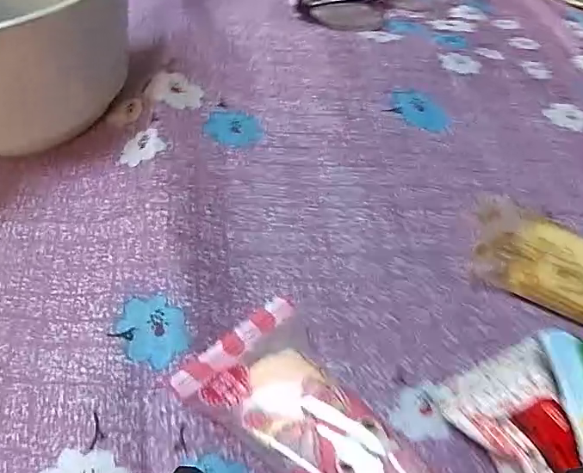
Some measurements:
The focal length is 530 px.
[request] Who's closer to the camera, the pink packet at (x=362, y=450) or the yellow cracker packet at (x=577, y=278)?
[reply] pink packet
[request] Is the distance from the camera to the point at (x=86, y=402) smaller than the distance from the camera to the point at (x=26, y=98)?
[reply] yes
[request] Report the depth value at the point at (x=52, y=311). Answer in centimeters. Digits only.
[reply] 15.3
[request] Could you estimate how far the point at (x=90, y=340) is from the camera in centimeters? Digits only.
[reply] 14.7
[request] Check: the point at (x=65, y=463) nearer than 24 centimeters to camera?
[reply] yes
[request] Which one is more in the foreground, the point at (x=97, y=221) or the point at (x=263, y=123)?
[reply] point at (x=97, y=221)
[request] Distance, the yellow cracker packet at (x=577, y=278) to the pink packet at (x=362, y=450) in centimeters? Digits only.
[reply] 10.8
